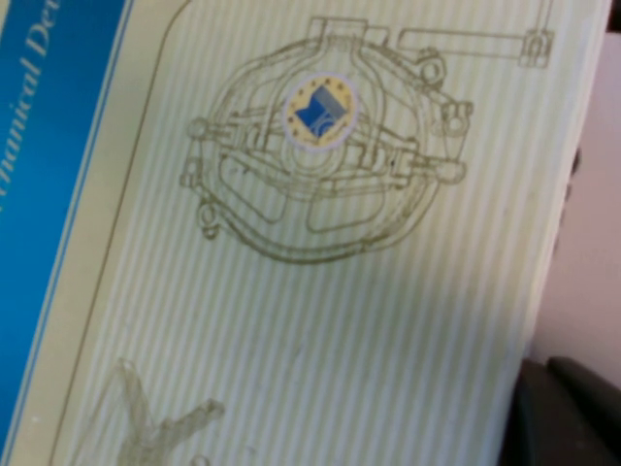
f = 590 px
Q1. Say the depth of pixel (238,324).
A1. around 12.7cm

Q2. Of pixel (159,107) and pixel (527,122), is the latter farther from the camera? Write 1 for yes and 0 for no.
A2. 0

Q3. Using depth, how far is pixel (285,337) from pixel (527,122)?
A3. around 6.4cm

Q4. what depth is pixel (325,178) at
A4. around 12.5cm

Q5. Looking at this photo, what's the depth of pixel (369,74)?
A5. around 12.5cm

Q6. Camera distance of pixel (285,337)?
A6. around 12.3cm

